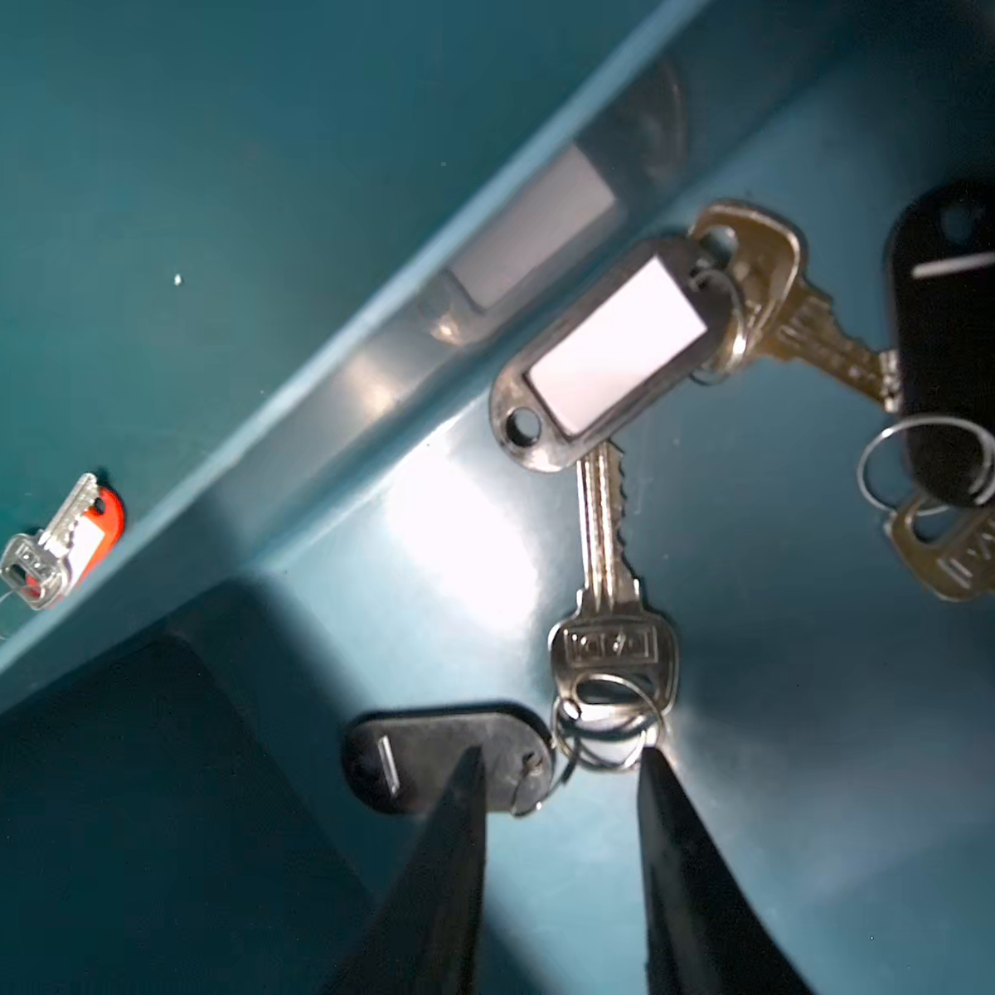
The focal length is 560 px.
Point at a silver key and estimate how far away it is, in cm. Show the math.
Pixel: (612, 647)
Edges: (590, 451), (621, 717)
Size in the image = sqrt((621 - 590)^2 + (717 - 451)^2) = 268 px
Actual size ≈ 5.0 cm
Depth = focal length * actual size / size in the image = 560 * 5.0 / 268 = 10.4 cm
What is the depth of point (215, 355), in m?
0.187
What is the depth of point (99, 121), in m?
0.183
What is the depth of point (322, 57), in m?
0.175
